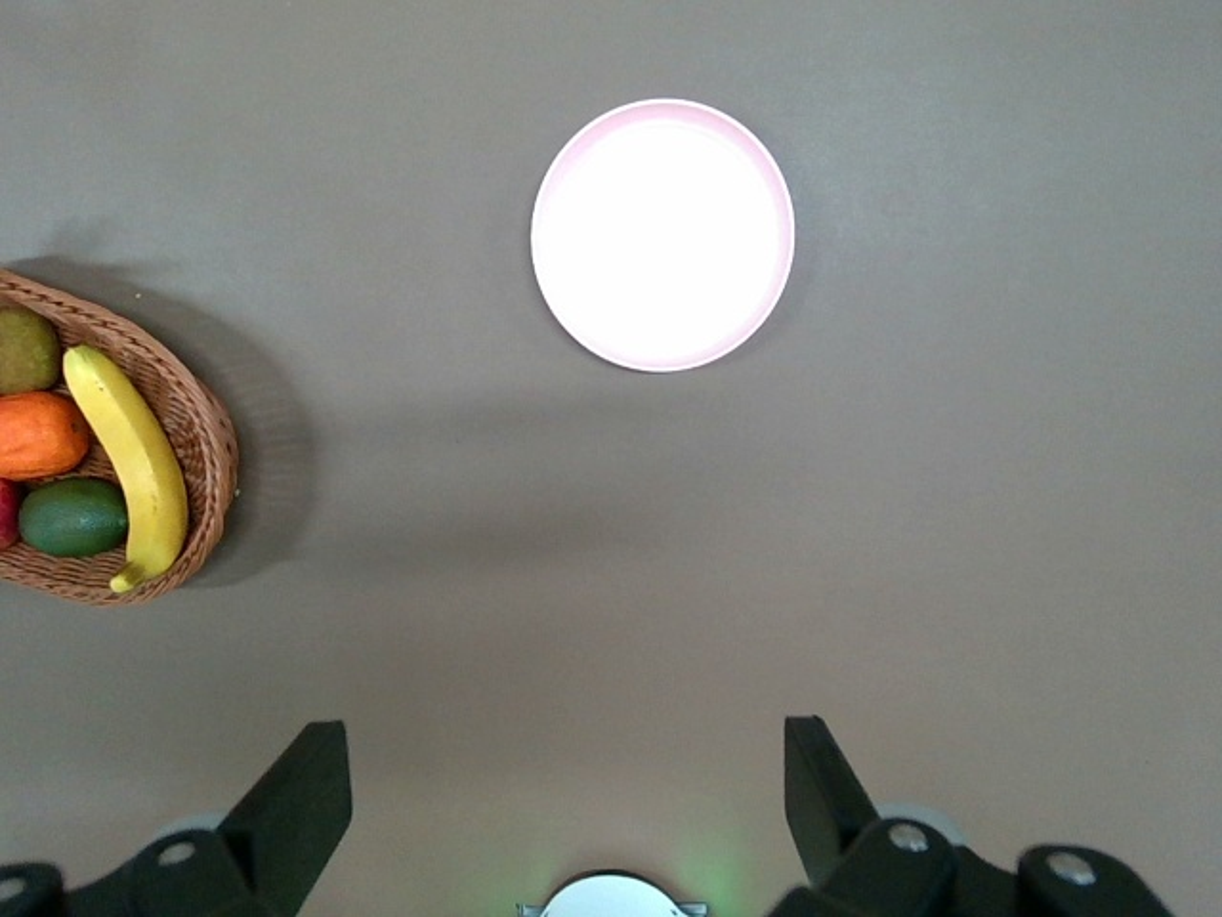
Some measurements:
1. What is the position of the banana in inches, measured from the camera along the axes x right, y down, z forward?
(-15.2, 0.0, 23.0)
